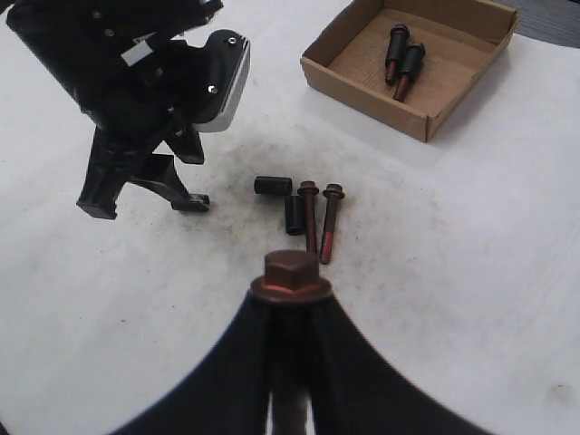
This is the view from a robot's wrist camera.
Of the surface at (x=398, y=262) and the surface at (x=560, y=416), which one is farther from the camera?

the surface at (x=398, y=262)

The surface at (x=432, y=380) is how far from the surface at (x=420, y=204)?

5.8 inches

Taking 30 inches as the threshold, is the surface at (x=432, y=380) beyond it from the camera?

nope

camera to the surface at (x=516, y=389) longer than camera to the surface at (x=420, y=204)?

nope

